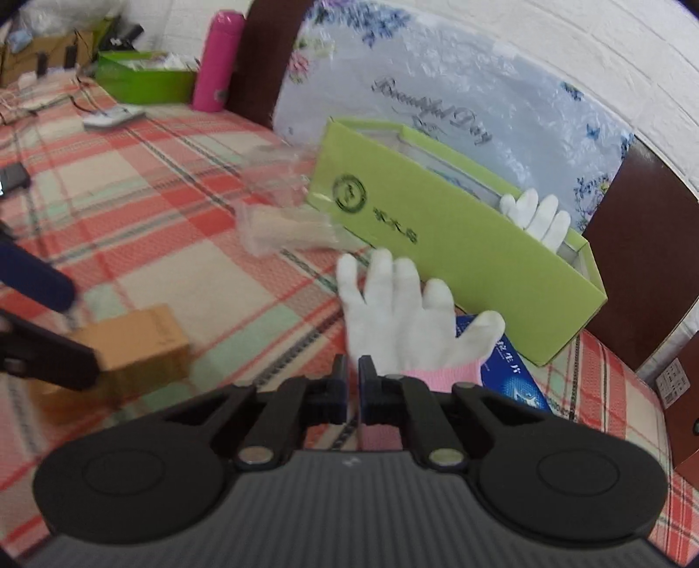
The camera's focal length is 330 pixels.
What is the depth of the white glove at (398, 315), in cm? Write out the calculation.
True size ~ 10.7 cm
Edge pixels: (340, 299), (496, 344)
Size in the image = sqrt((496 - 340)**2 + (344 - 299)**2) = 162 px
Depth = focal length * true size / size in the image = 330 * 10.7 / 162 = 21.8 cm
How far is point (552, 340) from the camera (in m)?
0.226
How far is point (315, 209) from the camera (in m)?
0.312
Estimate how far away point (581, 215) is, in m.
0.311
